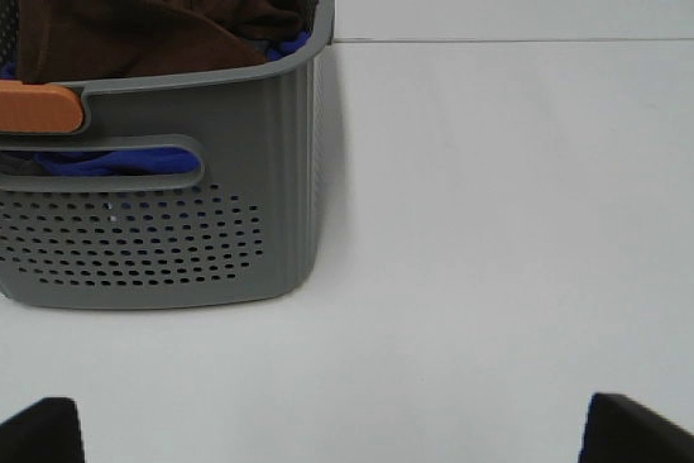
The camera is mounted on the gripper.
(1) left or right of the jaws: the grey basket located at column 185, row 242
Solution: Left
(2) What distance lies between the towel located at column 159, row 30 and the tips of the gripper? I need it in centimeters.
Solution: 42.1 cm
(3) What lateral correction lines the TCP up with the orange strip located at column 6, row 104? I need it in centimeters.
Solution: 14.7 cm left
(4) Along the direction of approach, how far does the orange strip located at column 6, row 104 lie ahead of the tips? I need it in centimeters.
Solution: 19.9 cm
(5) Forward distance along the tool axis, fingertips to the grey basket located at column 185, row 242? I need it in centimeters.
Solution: 26.7 cm
